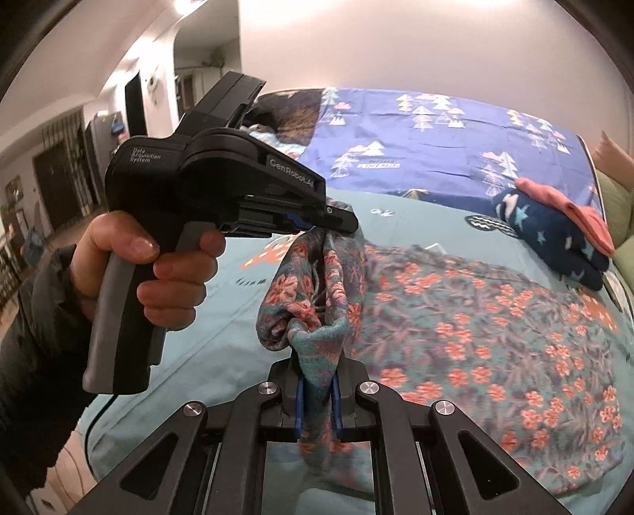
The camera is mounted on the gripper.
Depth comparison of the surface at (525, 301) and the surface at (307, 87): the farther is the surface at (307, 87).
The surface at (169, 284) and the surface at (389, 116) sit about 123 cm from each other.
Of the surface at (272, 465) and the surface at (508, 218), the one in front from the camera's view is the surface at (272, 465).
The surface at (475, 267) is at a depth of 29 cm.
The 3D distance between the surface at (307, 87) and the surface at (508, 218) comes to 134 cm.
